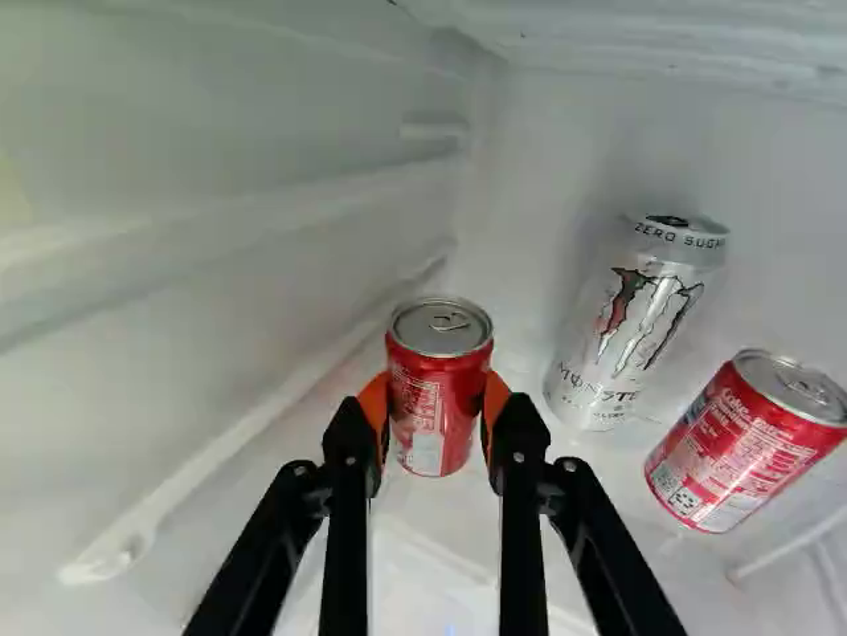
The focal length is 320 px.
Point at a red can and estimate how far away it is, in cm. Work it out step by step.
Location: (437, 429)
Edge pixels: (391, 386), (483, 386)
Apparent span = 483 - 391 = 92 px
Physical span ~ 3.9 cm
Distance from the camera = focal length * physical span / apparent span = 320 * 3.9 / 92 = 13.6 cm
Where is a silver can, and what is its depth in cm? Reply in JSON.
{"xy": [645, 285], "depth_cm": 17.4}
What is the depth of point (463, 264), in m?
0.286
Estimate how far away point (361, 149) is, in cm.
13.9
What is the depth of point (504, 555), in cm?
9.3
